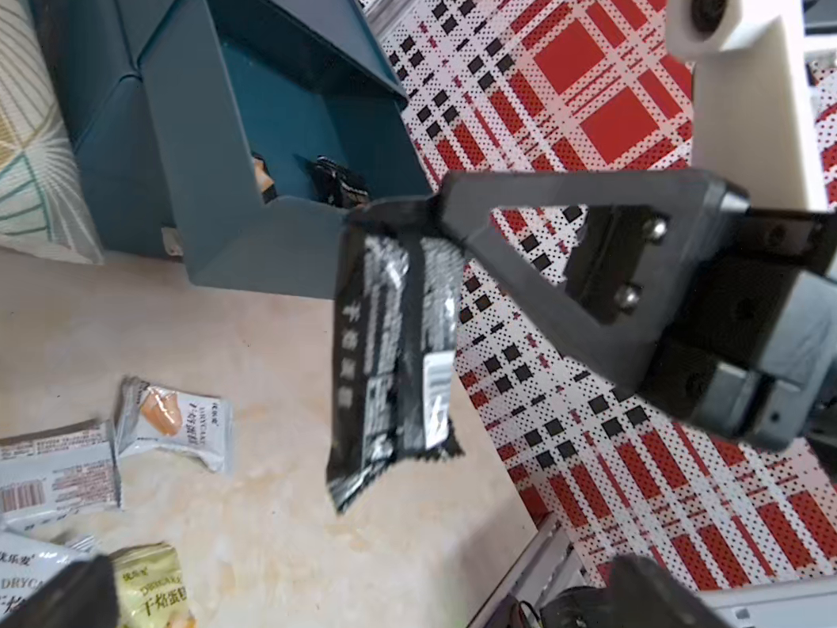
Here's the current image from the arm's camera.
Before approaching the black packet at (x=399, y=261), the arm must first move 0.5 inches right and 1.0 inches up.
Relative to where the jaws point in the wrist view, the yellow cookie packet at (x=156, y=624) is 7.2 inches down.
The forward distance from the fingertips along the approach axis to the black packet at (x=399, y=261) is 3.0 inches.
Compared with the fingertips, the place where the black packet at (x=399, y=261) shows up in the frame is higher.
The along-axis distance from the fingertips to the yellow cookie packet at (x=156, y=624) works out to 4.3 inches.
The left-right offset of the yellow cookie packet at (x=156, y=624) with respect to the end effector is 4.1 inches left.
